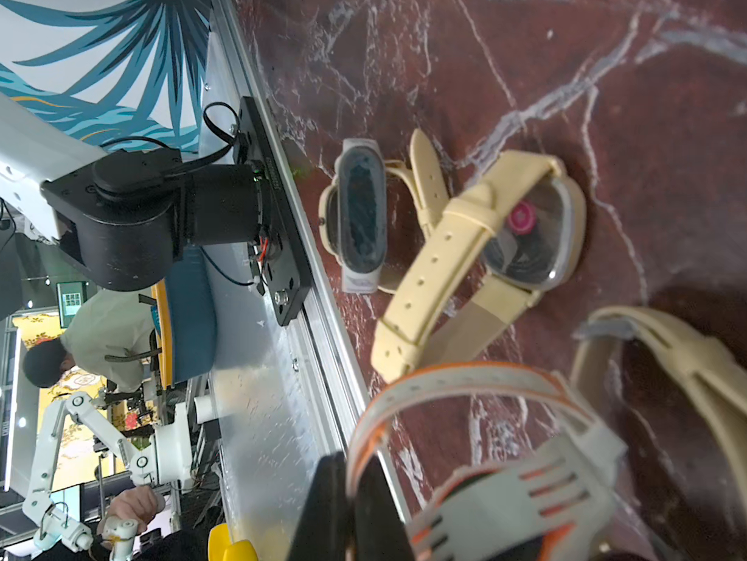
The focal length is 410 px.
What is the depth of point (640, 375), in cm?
10.5
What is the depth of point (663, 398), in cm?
10.0
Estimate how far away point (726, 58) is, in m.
0.085
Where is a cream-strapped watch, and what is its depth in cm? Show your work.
Position in the image: (516, 218)
Edge pixels: (372, 362), (573, 181)
Apparent size = √((573 − 372)² + (362 − 181)²) = 270 px
Physical size ≈ 7.4 cm
Depth = focal length × physical size ÷ apparent size = 410 × 7.4 ÷ 270 = 11.2 cm
